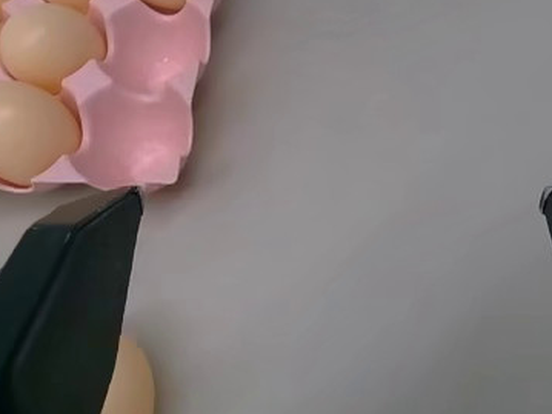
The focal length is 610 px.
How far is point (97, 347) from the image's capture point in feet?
0.261

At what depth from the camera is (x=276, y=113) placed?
26.3 cm

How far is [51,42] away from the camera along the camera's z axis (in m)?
0.247

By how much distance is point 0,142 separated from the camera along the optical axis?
0.229m

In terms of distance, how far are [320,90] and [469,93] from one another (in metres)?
0.063

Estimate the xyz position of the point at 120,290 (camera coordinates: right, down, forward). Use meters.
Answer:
(-0.023, 0.012, 0.091)

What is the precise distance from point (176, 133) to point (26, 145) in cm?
5.7

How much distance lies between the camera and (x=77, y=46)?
0.826 ft

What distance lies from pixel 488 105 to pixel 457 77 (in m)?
0.019

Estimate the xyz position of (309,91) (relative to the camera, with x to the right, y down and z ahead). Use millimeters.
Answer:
(15, -51, 266)

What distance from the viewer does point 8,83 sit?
9.29 inches

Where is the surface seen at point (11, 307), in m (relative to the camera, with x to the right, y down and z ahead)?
(-0.028, 0.010, 0.064)

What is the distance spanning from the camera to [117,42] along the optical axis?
266mm

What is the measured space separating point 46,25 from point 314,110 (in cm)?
11.7

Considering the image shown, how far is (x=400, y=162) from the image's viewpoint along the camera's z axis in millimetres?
237

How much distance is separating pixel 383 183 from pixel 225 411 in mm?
100

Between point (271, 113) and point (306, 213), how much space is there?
0.056 meters

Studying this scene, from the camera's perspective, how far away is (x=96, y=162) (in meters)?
0.240
